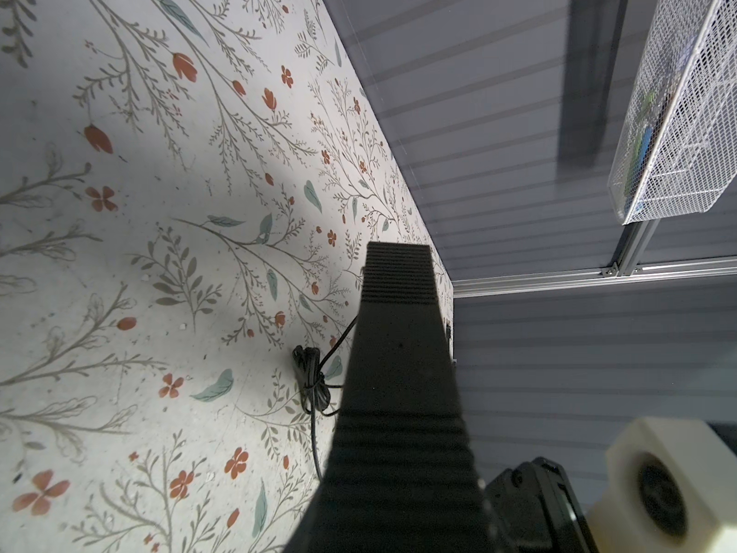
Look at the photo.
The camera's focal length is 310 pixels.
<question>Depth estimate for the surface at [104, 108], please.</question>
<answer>0.162 m.</answer>
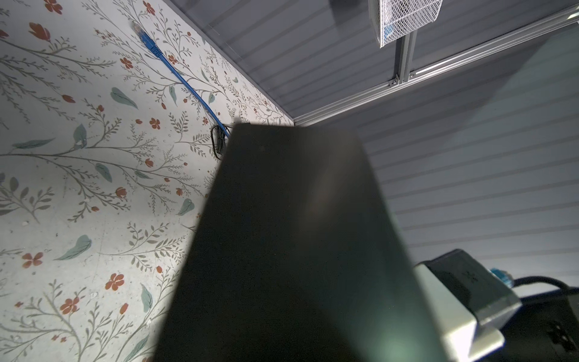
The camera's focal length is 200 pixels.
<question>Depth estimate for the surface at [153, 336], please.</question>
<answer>0.243 m.</answer>
